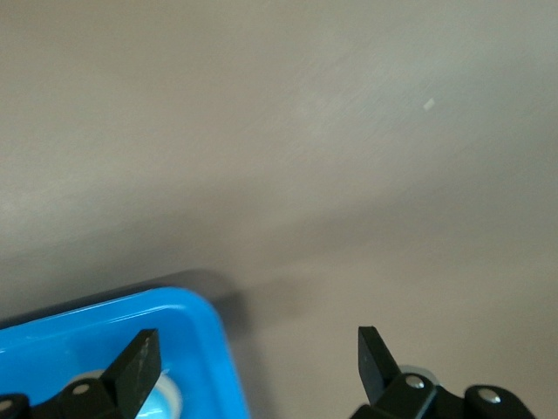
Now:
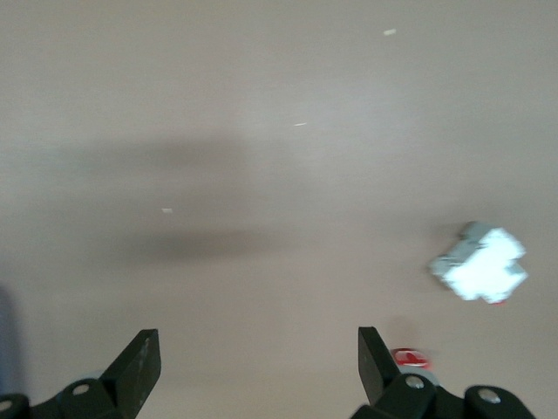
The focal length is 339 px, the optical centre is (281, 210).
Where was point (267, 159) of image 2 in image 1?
out of view
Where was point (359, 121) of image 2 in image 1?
out of view
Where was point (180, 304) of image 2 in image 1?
[468, 237]
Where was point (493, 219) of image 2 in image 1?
out of view
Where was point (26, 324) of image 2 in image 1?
[268, 321]
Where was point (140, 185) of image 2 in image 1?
[392, 79]
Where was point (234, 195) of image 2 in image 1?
[517, 62]
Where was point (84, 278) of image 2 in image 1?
[335, 235]
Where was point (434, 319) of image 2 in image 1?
out of view
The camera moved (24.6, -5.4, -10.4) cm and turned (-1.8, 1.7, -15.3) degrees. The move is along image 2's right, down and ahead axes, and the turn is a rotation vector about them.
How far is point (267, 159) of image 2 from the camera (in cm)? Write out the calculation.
Match in image 1: out of view, so can't triangulate
Depth ~ 35.5 cm
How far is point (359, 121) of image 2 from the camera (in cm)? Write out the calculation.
Match in image 1: out of view, so can't triangulate
Depth ~ 35.2 cm
